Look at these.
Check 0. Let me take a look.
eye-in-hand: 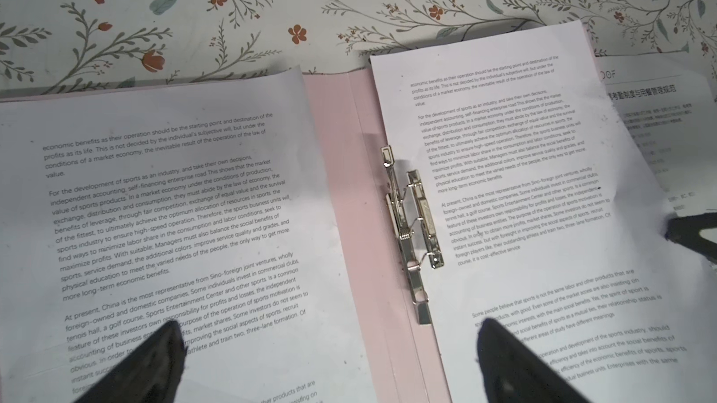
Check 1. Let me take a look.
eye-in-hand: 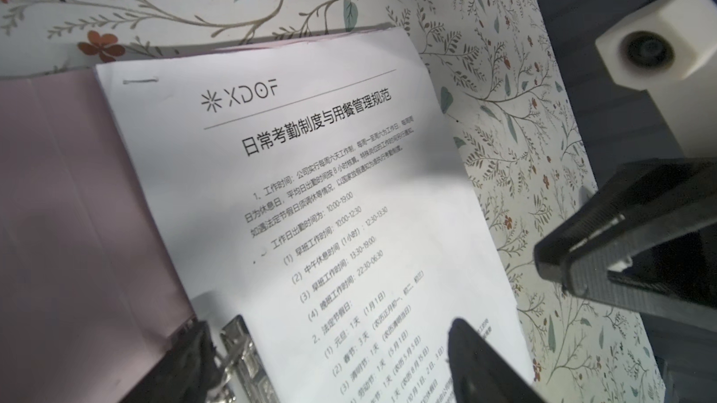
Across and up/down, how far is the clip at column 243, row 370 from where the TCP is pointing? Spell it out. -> four centimetres to the left and four centimetres down
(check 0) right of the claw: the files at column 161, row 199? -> no
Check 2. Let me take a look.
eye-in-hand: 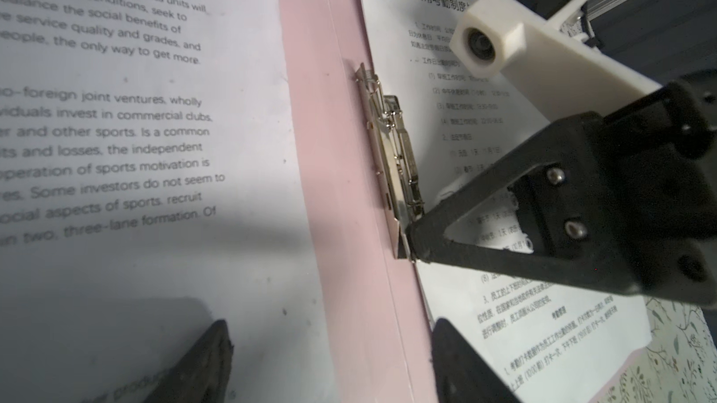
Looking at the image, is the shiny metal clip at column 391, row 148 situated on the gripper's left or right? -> right
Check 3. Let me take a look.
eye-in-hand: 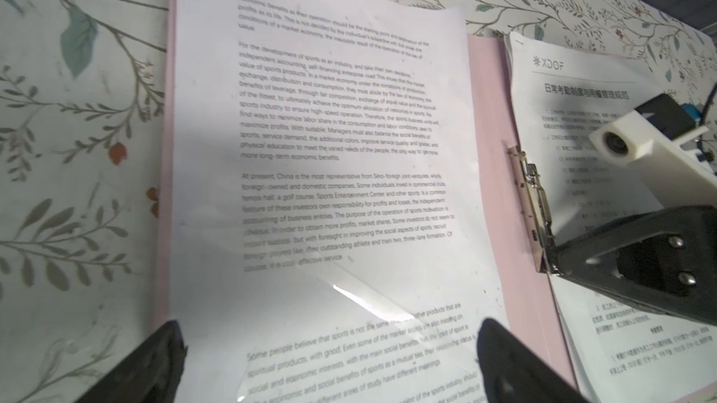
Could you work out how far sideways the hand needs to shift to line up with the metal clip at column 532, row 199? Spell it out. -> sixteen centimetres to the right
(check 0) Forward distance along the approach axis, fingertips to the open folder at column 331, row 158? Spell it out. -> sixteen centimetres
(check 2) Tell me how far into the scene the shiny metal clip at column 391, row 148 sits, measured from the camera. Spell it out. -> fifteen centimetres
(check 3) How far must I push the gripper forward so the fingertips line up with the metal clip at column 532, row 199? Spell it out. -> fourteen centimetres
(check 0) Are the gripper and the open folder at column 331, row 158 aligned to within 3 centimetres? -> yes
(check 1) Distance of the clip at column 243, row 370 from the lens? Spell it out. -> thirteen centimetres
